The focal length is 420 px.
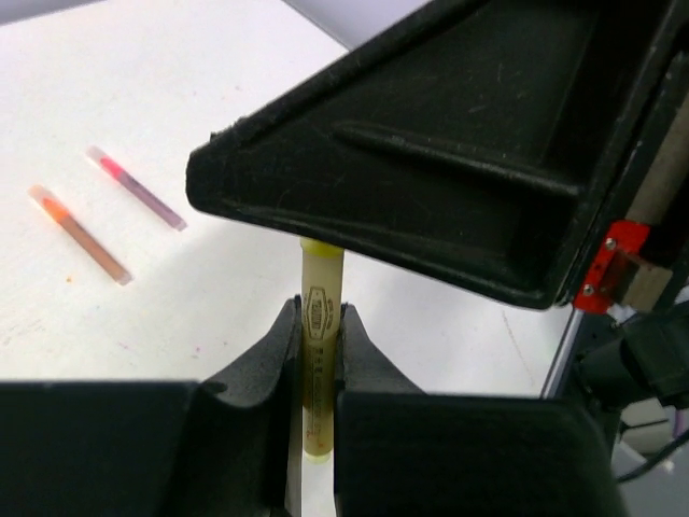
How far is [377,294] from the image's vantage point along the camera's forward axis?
1.428 ft

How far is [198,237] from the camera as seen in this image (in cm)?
40.2

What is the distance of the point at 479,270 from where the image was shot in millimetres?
88

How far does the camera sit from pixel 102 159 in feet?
1.332

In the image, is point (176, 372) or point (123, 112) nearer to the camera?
point (176, 372)

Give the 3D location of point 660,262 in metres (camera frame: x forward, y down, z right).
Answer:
(0.077, 0.000, 0.059)

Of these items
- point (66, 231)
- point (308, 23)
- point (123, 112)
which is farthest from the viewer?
point (308, 23)

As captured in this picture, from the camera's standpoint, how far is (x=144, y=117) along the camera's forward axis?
1.480 ft

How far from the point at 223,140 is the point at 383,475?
0.075 m

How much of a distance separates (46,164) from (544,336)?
0.544 metres

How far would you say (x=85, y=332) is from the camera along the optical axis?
32.8cm

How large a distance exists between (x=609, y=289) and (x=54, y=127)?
488 millimetres

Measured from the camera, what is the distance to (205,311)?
0.368 metres

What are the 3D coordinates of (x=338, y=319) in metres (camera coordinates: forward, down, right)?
(0.112, 0.015, -0.001)

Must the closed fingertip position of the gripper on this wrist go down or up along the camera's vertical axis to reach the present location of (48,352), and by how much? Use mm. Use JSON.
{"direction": "down", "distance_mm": 51}

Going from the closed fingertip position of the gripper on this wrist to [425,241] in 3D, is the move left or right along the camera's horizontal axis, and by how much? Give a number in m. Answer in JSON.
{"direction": "right", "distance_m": 0.024}

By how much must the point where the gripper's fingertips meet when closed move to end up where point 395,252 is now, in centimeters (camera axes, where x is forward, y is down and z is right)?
(-5.9, -2.0, 1.7)

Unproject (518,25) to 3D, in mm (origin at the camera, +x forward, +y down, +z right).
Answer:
(77, -43, 32)

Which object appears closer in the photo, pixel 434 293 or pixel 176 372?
pixel 176 372

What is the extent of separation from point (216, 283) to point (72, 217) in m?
0.138

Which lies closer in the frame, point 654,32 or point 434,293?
point 654,32

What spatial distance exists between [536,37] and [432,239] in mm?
43

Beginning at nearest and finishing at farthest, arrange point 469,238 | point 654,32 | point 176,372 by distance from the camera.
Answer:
point 654,32
point 469,238
point 176,372

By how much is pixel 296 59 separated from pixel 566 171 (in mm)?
583

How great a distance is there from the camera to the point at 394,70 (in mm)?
80

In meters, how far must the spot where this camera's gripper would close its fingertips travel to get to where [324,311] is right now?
0.040

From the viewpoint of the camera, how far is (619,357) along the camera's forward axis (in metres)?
0.407
